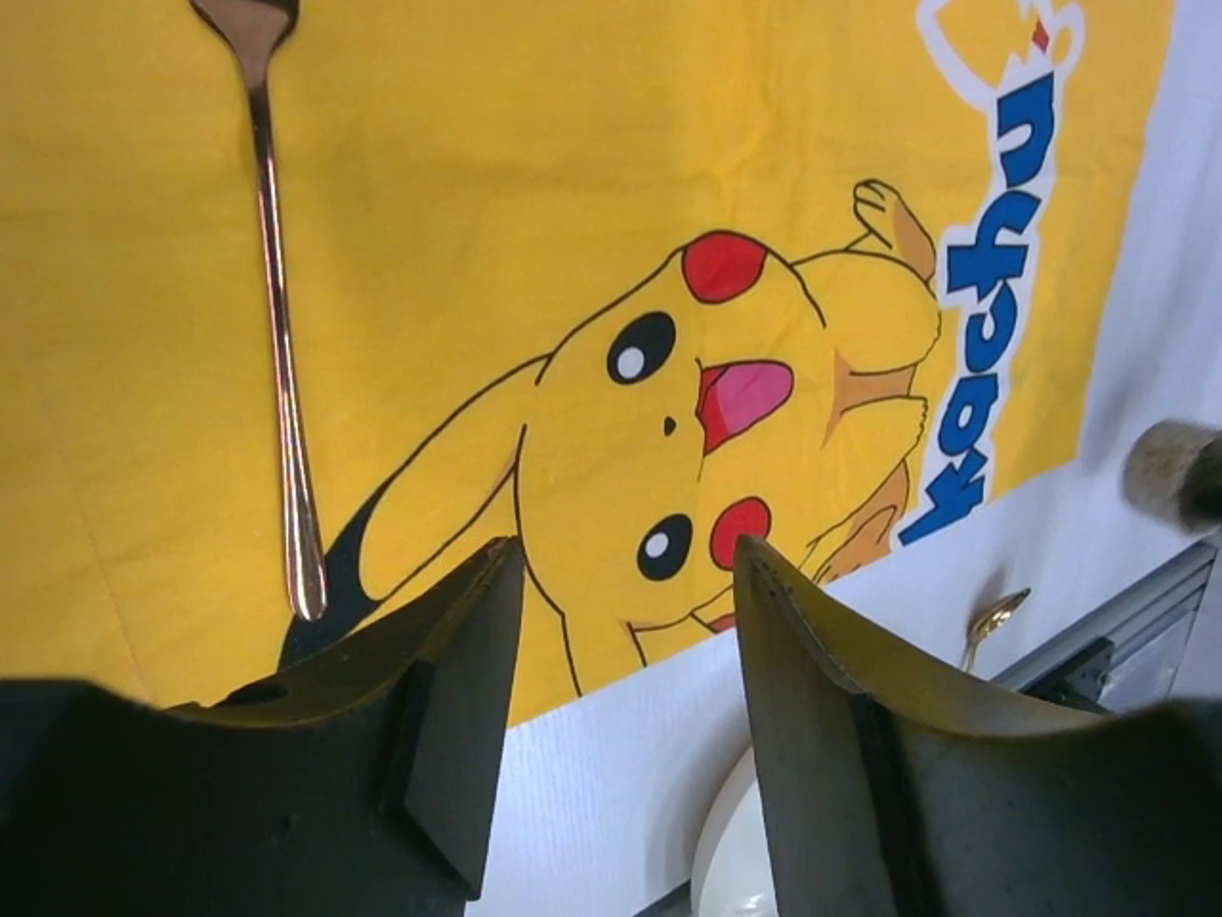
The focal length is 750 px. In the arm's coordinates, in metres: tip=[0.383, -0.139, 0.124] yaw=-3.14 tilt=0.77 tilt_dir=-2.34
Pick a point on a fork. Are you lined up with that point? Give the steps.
Fork: at (279, 327)
Where the gripper would land if lowered vertically: (438, 426)
Error right in the image ≈ -0.041 m
Error up in the image ≈ 0.035 m
Image right, in the arm's axes = (cos(yaw), sin(yaw)) = (cos(-3.14), sin(-3.14)) = (-1.000, -0.002)
Image up, in the arm's axes = (-sin(yaw), cos(yaw)) = (0.002, -1.000)
Move = error right · image right + error up · image up = -0.041 · (-1.000, -0.002) + 0.035 · (0.002, -1.000) = (0.041, -0.035) m
Goal = tip + move = (0.383, -0.139) + (0.041, -0.035) = (0.424, -0.174) m
Distance to move = √(0.041² + (-0.035)²) = 0.054 m
Lined up (within 0.02 m)? 0.054 ≥ 0.02, so no
